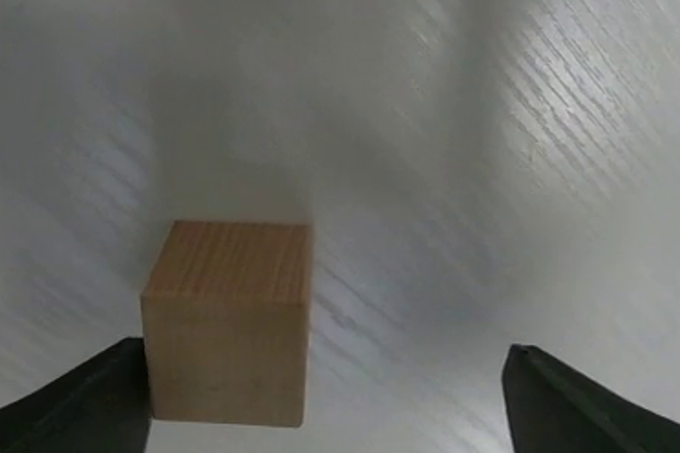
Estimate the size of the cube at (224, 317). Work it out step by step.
Actual span ~ 3.9 cm
Edges: (219, 421), (229, 224)
Apparent span = sqrt((229 - 219)**2 + (421 - 224)**2) = 197 px
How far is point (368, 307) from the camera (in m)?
0.160
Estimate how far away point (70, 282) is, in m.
0.157
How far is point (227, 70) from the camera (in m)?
0.134
